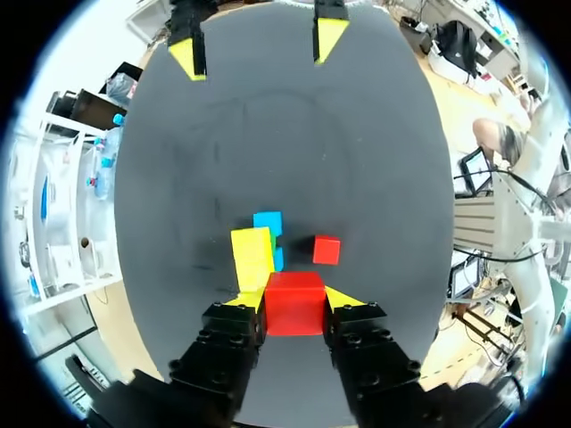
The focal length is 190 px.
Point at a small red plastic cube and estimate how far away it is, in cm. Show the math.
Pixel: (327, 247)
Endpoints: (325, 263), (328, 236)
Apparent span = √((328 − 325)² + (263 − 236)²) = 27 px
True span ≈ 3.3 cm
Depth = focal length × true span ÷ apparent span = 190 × 3.3 ÷ 27 = 23.2 cm
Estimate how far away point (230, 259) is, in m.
0.26
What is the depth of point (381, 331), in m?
0.06
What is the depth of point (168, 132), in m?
0.27
